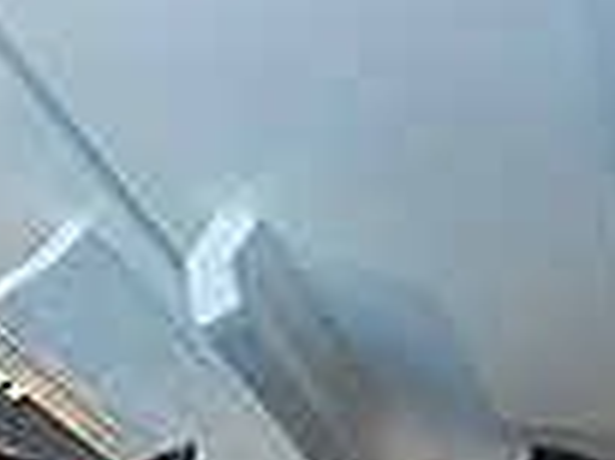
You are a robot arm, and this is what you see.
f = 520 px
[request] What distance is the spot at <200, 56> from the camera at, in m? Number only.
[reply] 0.089
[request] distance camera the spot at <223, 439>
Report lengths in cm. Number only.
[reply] 19.2
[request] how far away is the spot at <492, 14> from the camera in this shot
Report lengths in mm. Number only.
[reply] 64
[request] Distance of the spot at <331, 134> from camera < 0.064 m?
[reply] No.
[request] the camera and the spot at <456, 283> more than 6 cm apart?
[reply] Yes.
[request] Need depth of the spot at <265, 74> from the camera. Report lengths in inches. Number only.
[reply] 3.4
